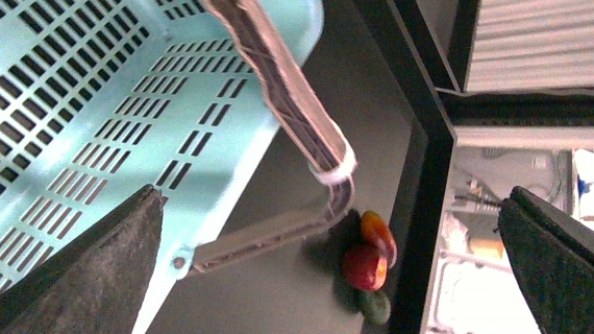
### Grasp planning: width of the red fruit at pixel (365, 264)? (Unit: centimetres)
Around 7.7 centimetres across.

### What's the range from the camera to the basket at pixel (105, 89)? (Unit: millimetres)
420 millimetres or so.

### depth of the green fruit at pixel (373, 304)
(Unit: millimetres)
Around 773 millimetres.

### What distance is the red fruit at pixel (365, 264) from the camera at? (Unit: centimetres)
Roughly 72.8 centimetres from the viewpoint.

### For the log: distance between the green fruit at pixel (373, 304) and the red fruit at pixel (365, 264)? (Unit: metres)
Around 0.105 metres, point to point.

